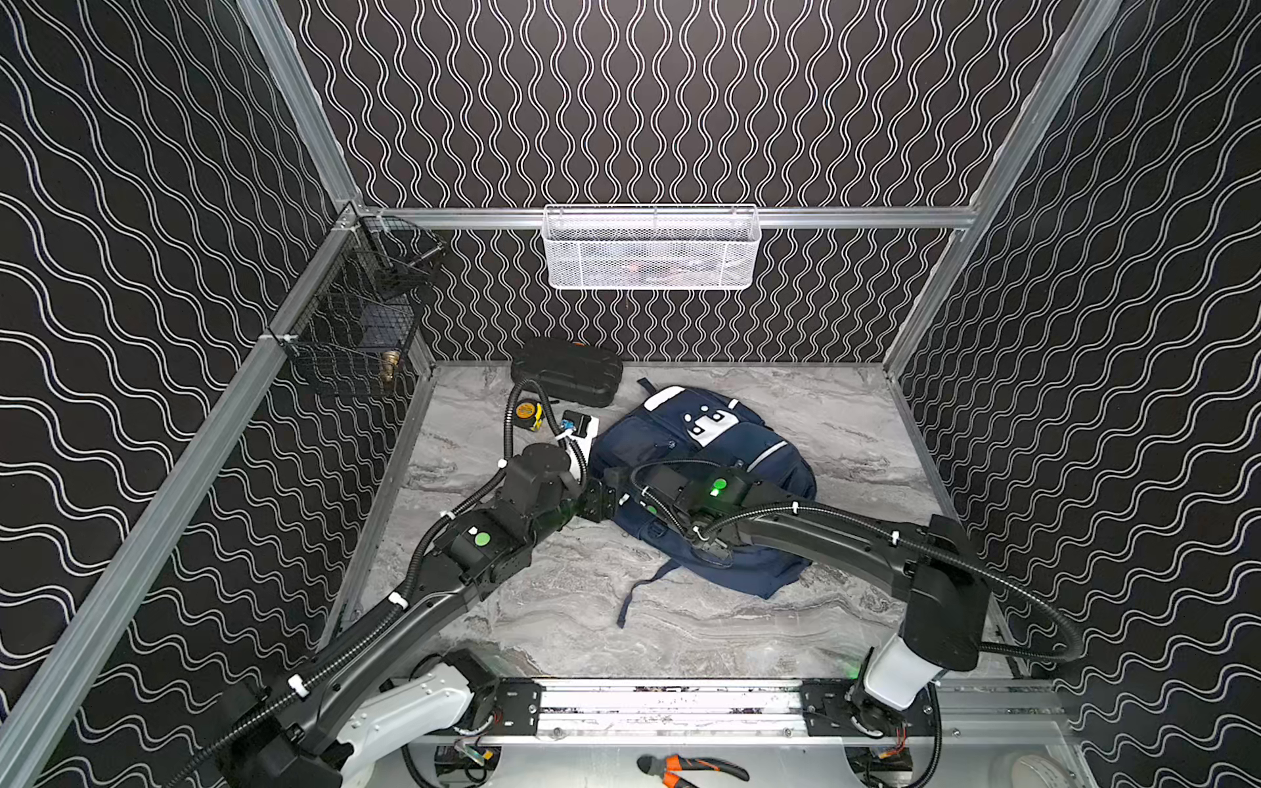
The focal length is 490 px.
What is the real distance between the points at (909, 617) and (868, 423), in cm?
75.7
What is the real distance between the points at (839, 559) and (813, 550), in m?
0.026
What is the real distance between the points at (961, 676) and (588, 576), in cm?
63.7
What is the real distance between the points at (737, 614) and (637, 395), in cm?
53.1
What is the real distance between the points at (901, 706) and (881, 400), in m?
0.719
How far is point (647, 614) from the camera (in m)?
0.852
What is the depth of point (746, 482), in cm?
58.2
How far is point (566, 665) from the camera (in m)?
0.807
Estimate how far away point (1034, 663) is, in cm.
82.2
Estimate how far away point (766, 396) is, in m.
1.170
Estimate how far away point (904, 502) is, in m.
0.990
